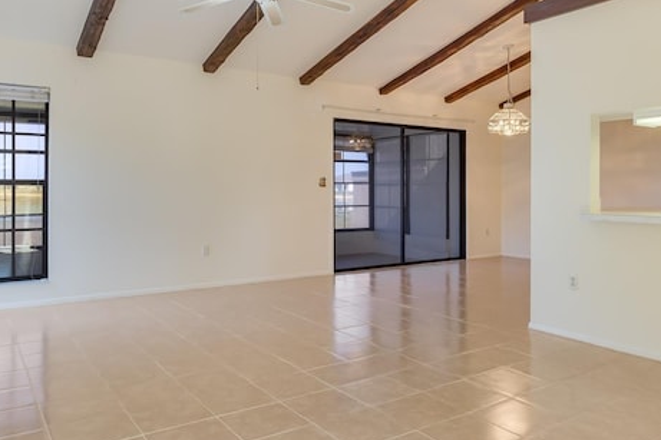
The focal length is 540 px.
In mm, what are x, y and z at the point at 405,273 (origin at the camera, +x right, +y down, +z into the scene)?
(1066, 746, 7605)

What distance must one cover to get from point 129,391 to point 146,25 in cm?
373

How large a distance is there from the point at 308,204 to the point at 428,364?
3960 millimetres

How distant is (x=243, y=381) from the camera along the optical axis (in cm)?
341

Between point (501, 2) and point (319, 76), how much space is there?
2469 mm

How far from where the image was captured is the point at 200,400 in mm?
3126

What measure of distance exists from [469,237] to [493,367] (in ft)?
18.4

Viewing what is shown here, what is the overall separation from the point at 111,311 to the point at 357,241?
3956 millimetres

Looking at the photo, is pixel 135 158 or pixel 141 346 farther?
pixel 135 158

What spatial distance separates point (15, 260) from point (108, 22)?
2.56 metres

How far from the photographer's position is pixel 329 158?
24.5 ft

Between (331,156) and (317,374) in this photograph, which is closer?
(317,374)

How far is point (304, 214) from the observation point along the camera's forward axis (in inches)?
287

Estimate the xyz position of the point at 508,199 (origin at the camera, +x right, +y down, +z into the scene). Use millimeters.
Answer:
(3171, -361, 9364)

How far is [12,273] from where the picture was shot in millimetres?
5599

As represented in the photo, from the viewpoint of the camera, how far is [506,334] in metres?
4.36

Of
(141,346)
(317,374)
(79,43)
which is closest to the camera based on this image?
(317,374)

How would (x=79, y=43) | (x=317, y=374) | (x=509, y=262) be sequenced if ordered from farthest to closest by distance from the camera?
(x=509, y=262) > (x=79, y=43) > (x=317, y=374)

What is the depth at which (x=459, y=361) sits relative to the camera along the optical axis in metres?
3.71

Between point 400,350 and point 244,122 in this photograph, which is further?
point 244,122

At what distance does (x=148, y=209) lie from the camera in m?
6.18

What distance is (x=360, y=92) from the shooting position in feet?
25.1

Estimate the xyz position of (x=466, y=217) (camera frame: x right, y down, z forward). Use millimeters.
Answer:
(2297, -53, 8901)
